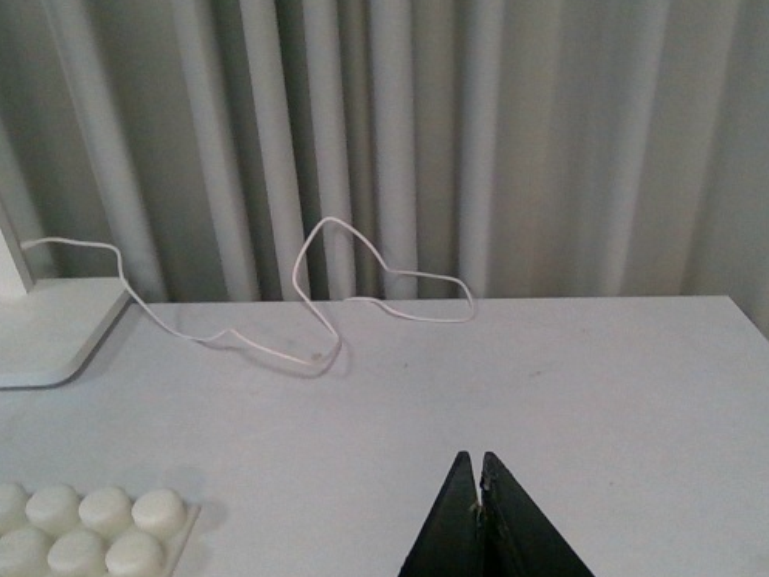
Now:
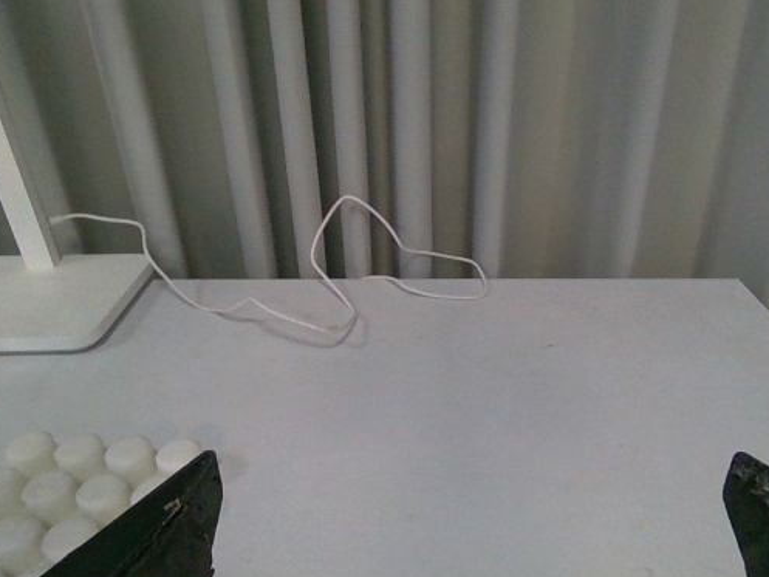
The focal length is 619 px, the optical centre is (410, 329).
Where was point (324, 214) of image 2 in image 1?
[305, 234]
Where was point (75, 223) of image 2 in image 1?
[47, 246]
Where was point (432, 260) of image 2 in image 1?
[417, 280]
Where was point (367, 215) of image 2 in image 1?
[350, 236]
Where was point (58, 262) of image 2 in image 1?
[30, 288]
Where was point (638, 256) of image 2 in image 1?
[627, 271]
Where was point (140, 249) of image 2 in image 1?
[115, 273]
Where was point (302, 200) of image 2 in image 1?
[283, 217]
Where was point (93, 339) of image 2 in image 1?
[68, 373]
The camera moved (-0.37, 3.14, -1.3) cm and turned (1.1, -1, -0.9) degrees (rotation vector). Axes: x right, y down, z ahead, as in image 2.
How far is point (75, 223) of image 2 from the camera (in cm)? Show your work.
Match in image 1: (47, 246)
Lens distortion: small
With the camera's turn undone = (47, 246) rotated by (-1.1, 1, 0.9) degrees = (63, 253)
Disparity in y = 253 - 223 = 30 px
Pixels from centre = 253 - 329 = -76 px
Depth = (focal length * move down - pixels from centre * move ahead) / disparity = (619 * 3.14 - (-76) * (-1.3)) / 30 = (1943.66 - 98.8) / 30 = 1844.86 / 30 = 61.5 cm
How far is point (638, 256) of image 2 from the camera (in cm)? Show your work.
Match in image 1: (627, 271)
Lens distortion: small
With the camera's turn undone = (627, 271) rotated by (-1.1, 1, 0.9) degrees = (640, 286)
Disparity in y = 286 - 256 = 30 px
Pixels from centre = 286 - 329 = -43 px
Depth = (focal length * move down - pixels from centre * move ahead) / disparity = (619 * 3.14 - (-43) * (-1.3)) / 30 = (1943.66 - 55.9) / 30 = 1887.76 / 30 = 62.9 cm
